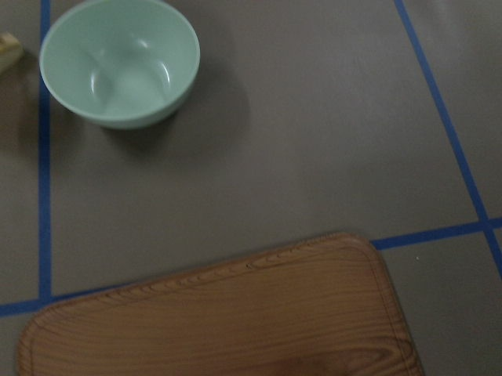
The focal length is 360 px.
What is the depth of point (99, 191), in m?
0.313
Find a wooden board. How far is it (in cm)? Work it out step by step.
Position in the image: (309, 307)
Opposite edges: (53, 305), (398, 305)
Apparent span = 398 - 53 = 345 px
True span ≈ 27.4 cm
Distance from the camera = focal length × true span / apparent span = 360 × 27.4 / 345 = 28.6 cm
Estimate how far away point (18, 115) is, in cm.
32.7
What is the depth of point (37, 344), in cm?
26.6
